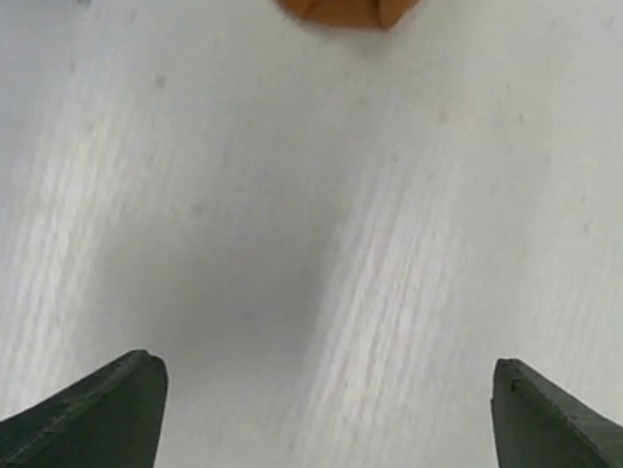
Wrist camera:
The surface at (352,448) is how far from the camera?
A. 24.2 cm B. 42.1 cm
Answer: A
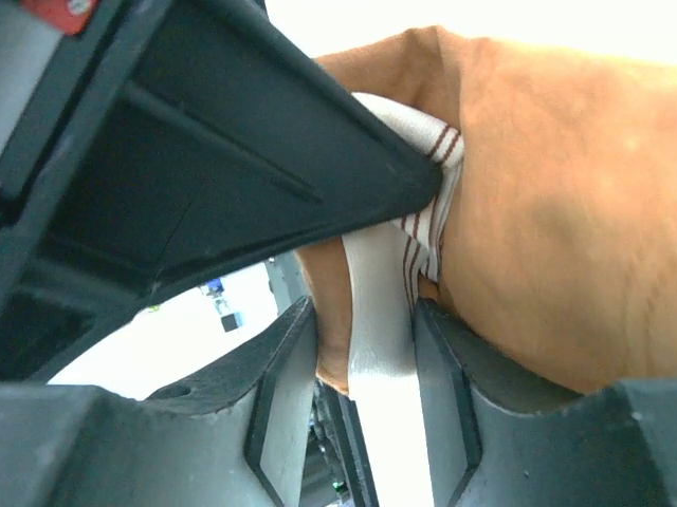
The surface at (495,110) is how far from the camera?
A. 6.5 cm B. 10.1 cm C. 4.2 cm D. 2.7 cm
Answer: B
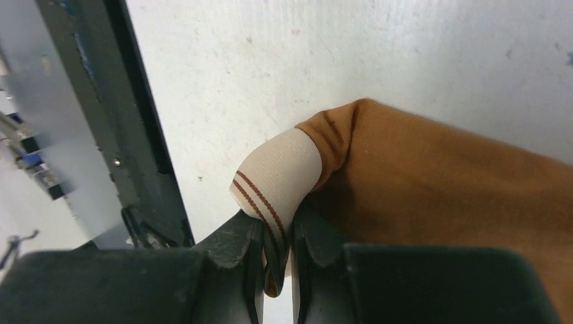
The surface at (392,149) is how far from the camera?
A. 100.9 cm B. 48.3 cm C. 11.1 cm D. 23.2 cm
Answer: C
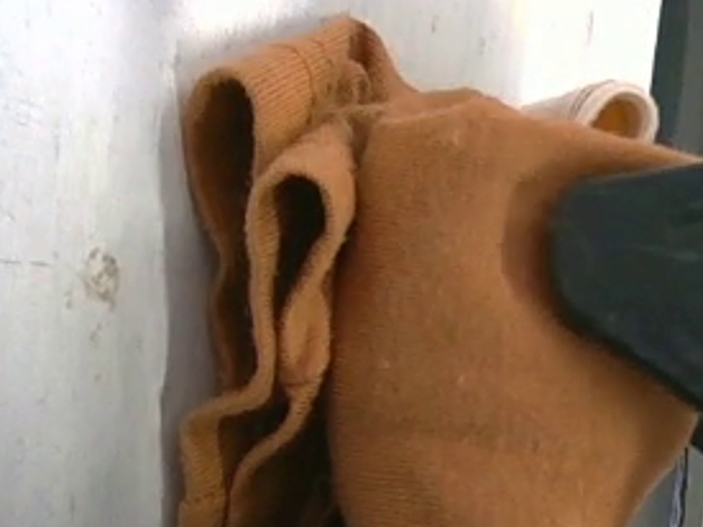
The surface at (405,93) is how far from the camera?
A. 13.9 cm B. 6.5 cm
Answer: A
